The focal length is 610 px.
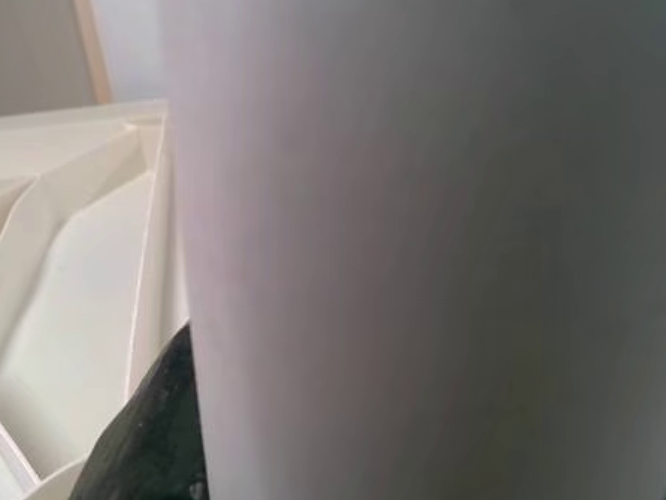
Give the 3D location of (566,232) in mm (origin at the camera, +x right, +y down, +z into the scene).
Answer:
(19, -1, 49)

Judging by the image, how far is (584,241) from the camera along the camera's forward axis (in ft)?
0.16

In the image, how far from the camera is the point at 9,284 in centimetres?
24.4

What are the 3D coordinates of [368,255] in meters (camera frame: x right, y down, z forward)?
(0.003, 0.001, 0.050)

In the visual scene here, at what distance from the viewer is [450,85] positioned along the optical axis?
4.5 cm

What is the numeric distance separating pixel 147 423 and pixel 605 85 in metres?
0.05

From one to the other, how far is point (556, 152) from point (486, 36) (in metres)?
0.01

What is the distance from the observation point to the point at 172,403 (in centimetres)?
6.4

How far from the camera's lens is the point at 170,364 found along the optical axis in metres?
0.07

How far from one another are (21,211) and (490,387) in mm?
272

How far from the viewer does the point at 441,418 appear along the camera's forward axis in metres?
0.06

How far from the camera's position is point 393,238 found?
0.161 ft

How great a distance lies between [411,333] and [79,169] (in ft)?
1.03

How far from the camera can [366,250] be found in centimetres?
5.0

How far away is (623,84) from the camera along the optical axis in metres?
0.04

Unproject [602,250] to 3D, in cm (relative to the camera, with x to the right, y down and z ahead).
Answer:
(2.2, 0.0, 5.0)

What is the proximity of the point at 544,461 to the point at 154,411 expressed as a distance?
3.9 centimetres
